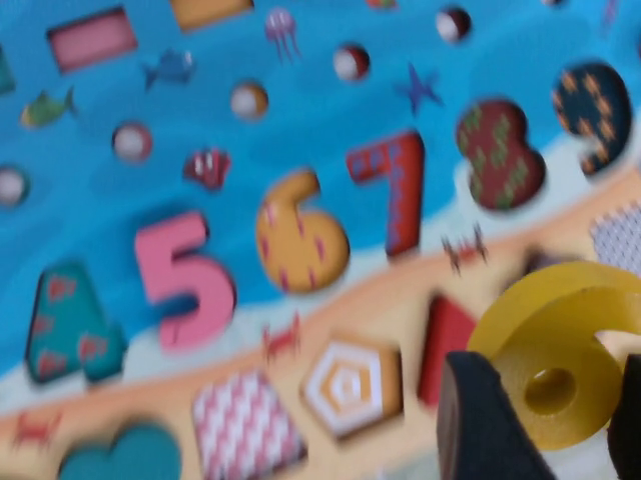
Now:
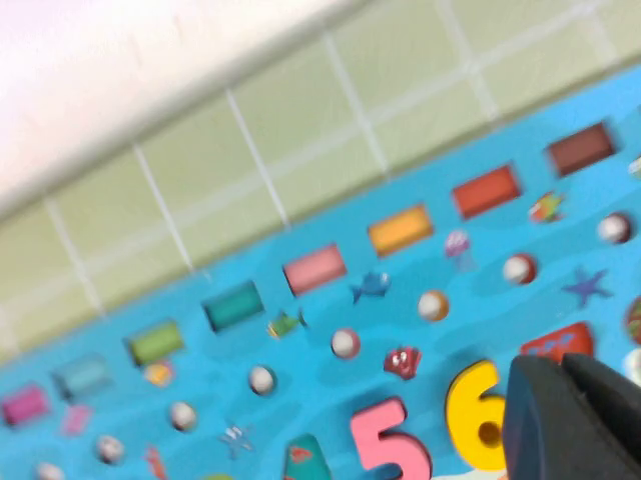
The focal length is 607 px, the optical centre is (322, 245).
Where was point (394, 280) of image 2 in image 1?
[200, 62]
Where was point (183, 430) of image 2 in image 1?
out of view
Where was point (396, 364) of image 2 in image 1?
[199, 171]
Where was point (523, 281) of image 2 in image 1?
[353, 78]
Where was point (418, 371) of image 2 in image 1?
[226, 180]
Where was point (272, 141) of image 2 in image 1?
out of view
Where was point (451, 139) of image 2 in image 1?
out of view
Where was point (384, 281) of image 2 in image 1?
[187, 62]
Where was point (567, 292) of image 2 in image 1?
[399, 96]
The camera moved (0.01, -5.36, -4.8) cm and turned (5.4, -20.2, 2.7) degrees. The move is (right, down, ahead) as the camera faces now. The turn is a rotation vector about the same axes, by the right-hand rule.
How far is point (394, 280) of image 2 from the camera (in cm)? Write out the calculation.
Same point in image 1: (200, 62)
Lens distortion: small
Without the rotation = (200, 62) rotated by (-5.4, 20.2, -2.7) degrees = (410, 126)
Parallax in y = 126 − 280 = -154 px
Pixels from centre = 126 − 245 = -119 px
Depth = (focal length × move down − pixels from centre × move ahead) ÷ parallax = (607 × (-5.36) − (-119) × (-4.8)) ÷ (-154) = (-3253.52 − 571.2) ÷ (-154) = -3824.72 ÷ (-154) = 24.8 cm
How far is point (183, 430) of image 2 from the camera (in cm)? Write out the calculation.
Same point in image 1: out of view, so can't triangulate
Depth ≈ 26.3 cm
